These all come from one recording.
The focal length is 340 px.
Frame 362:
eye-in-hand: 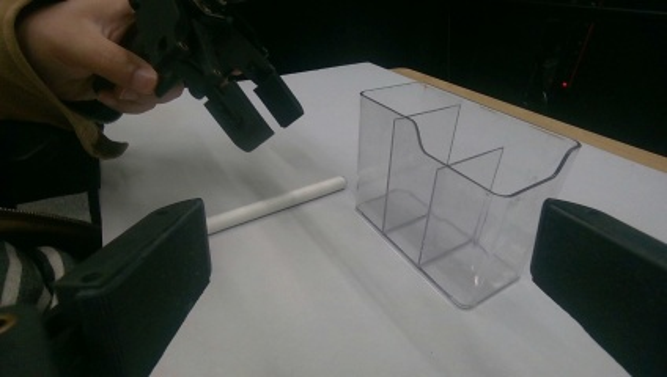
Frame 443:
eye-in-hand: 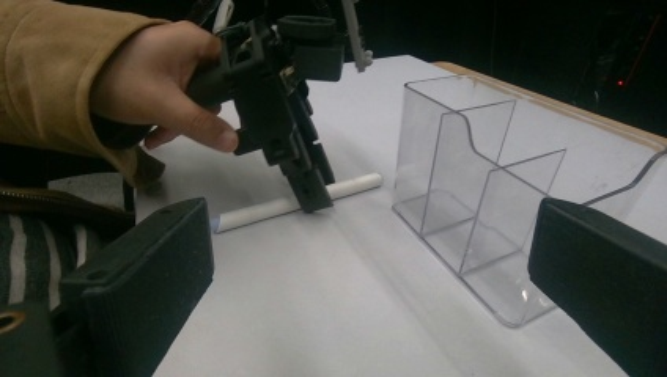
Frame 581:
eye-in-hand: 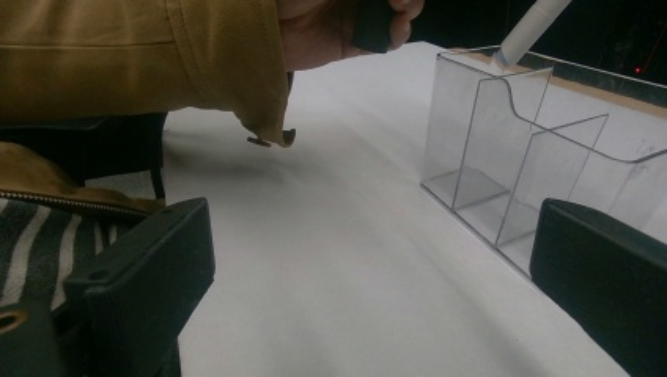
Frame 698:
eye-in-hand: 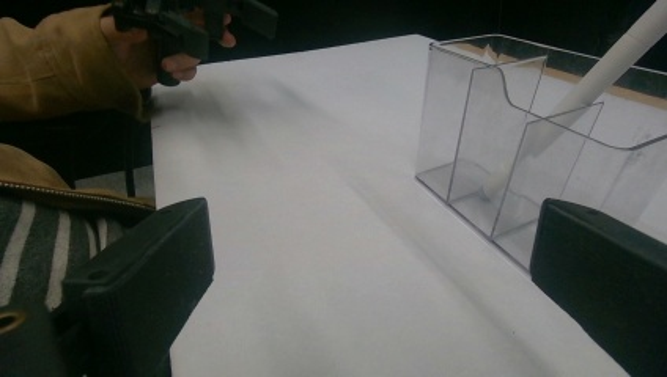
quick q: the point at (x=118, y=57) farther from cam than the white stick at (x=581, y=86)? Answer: Yes.
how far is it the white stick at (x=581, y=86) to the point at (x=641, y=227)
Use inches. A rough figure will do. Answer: Looks like 4 inches.
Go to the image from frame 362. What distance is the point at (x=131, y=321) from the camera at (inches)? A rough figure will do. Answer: Looks like 2 inches.
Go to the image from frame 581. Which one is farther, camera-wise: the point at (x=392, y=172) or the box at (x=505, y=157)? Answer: The point at (x=392, y=172), it's more distant.
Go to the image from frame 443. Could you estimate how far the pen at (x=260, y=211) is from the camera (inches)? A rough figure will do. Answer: I'd estimate 10 inches.
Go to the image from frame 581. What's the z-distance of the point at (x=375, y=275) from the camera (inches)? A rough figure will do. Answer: Approximately 8 inches.
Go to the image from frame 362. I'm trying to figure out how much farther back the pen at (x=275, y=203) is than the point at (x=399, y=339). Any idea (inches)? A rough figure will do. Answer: Estimated 4 inches.
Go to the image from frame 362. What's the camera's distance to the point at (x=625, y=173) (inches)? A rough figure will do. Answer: Roughly 14 inches.
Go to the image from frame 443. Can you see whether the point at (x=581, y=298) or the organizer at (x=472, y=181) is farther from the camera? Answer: The organizer at (x=472, y=181) is the farther one.
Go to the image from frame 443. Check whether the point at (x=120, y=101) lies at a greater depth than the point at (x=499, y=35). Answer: No.
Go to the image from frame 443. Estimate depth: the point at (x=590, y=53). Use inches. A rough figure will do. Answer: Somewhere near 73 inches.
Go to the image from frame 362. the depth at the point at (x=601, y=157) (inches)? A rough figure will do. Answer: Approximately 15 inches.
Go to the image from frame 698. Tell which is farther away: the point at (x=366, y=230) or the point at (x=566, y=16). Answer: That would be the point at (x=566, y=16).
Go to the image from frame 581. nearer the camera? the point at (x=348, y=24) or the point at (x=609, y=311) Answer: The point at (x=609, y=311) is closest.
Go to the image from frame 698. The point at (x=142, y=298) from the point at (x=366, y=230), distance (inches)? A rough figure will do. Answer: The distance is about 7 inches.
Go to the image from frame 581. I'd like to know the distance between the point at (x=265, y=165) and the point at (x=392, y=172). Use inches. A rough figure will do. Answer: That's roughly 4 inches.
